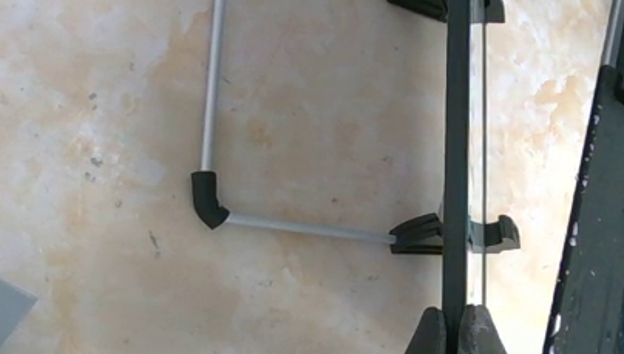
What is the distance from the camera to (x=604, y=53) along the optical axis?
482 mm

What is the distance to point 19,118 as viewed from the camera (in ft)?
0.97

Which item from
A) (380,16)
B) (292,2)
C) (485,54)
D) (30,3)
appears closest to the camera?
(30,3)

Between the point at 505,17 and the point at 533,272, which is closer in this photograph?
the point at 533,272

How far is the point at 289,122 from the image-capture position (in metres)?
0.35

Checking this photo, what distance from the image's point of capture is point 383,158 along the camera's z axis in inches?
14.41

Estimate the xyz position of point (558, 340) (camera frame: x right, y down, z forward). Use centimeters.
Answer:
(15.2, 10.1, 38.8)

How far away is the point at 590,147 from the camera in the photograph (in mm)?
446

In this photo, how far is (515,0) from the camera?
0.45m

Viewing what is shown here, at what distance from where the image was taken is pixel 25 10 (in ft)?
1.01

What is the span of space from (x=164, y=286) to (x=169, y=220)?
0.03 metres

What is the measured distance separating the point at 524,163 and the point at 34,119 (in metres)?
0.27

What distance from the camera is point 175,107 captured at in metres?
0.32

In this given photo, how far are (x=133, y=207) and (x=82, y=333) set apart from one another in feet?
0.18

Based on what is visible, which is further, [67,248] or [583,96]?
[583,96]

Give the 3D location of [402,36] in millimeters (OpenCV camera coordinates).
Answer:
(54, -81, 393)

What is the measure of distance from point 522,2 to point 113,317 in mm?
330

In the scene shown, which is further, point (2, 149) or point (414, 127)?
point (414, 127)

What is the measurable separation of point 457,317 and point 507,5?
14.25 inches

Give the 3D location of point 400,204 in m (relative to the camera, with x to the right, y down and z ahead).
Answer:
(0.049, 0.015, 0.363)

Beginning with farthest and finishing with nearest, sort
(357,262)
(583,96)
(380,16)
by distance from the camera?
(583,96) → (380,16) → (357,262)

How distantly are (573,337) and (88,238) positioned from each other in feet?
0.93

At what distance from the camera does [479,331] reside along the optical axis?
117 mm
